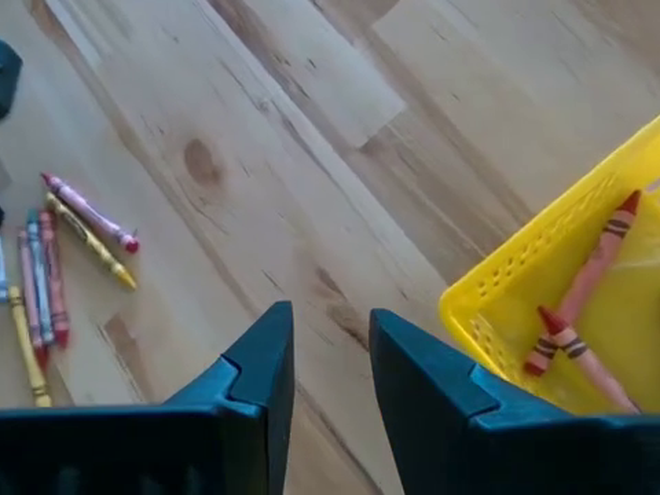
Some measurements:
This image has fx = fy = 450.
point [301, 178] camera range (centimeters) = 25
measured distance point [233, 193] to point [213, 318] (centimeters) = 7
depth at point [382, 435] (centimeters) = 22
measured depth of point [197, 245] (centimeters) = 26
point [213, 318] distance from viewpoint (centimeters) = 25
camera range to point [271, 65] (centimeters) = 26
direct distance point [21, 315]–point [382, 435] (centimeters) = 24
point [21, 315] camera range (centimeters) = 28
